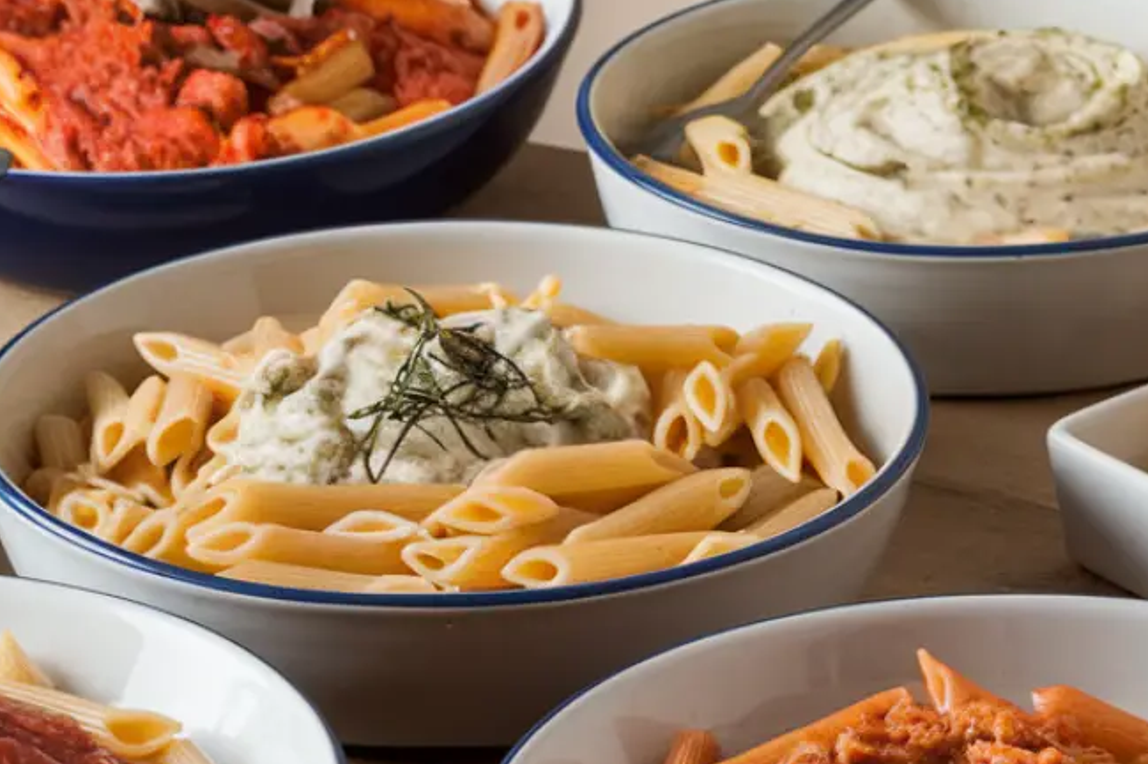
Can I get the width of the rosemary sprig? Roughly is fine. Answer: Approx. 4 cm.
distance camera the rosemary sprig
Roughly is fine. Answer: Approx. 94 cm.
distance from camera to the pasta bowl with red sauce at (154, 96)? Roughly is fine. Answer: Approx. 115 cm.
